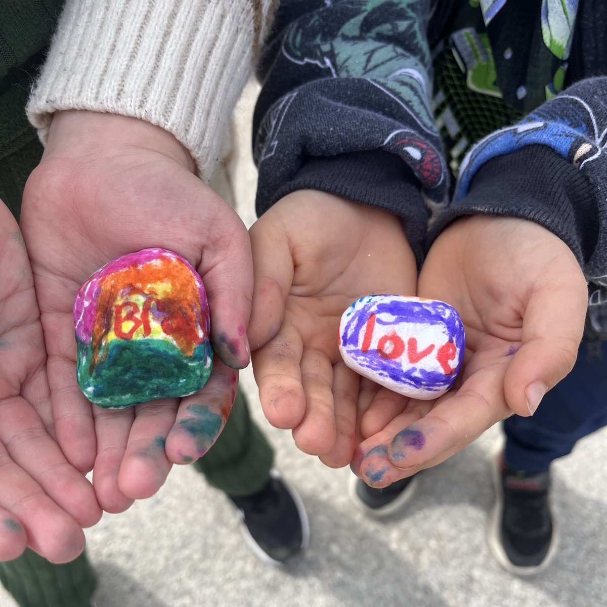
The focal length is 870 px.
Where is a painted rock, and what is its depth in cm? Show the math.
Pixel: (142, 331)
Edges: (122, 407), (163, 249)
Size in pixels = √((163 - 122)² + (407 - 249)²) = 163 px
Actual size ≈ 6.3 cm
Depth = focal length × actual size / size in pixels = 870 × 6.3 / 163 = 33.6 cm
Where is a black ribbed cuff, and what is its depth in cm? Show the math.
Pixel: (366, 187)
Edges: (300, 169), (427, 207)
Size in pixels = √((427 - 300)² + (207 - 169)²) = 133 px
Actual size ≈ 6.0 cm
Depth = focal length × actual size / size in pixels = 870 × 6.0 / 133 = 39.2 cm
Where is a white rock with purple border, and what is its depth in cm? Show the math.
Pixel: (403, 343)
Edges: (339, 324), (461, 360)
Size in pixels = √((461 - 339)² + (360 - 324)²) = 127 px
Actual size ≈ 5.2 cm
Depth = focal length × actual size / size in pixels = 870 × 5.2 / 127 = 35.6 cm
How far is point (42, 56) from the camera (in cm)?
37.8
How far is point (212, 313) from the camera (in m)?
0.34
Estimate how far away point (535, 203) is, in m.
0.35
